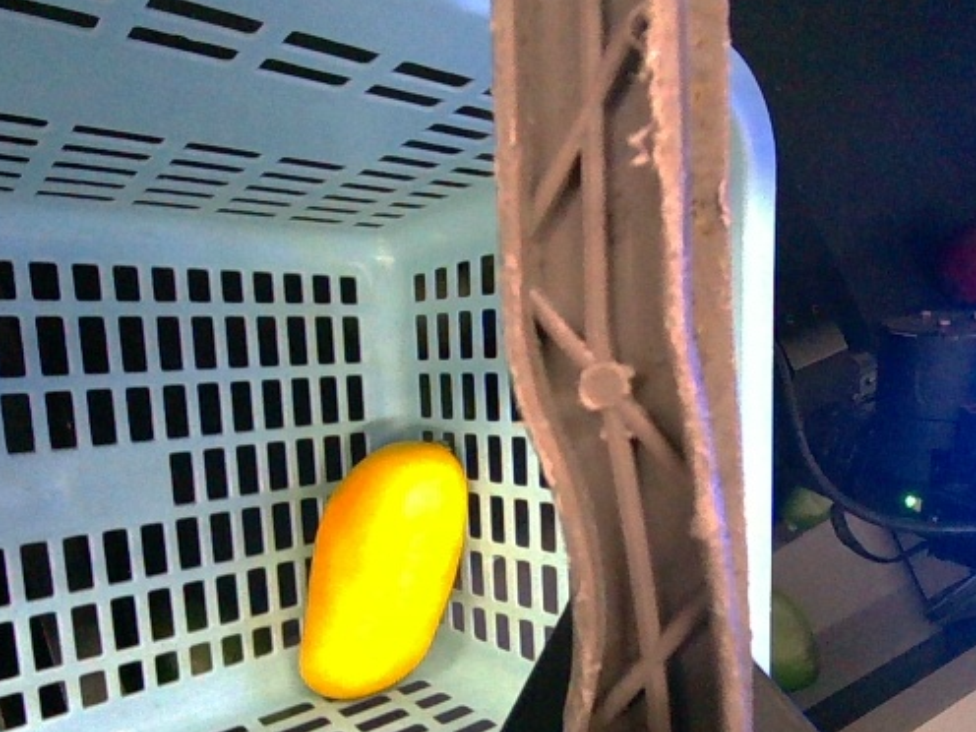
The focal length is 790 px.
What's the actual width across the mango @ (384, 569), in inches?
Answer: Close to 2.3 inches.
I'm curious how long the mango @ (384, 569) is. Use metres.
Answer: Maybe 0.109 metres.
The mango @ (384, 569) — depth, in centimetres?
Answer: 32.0 centimetres, roughly.
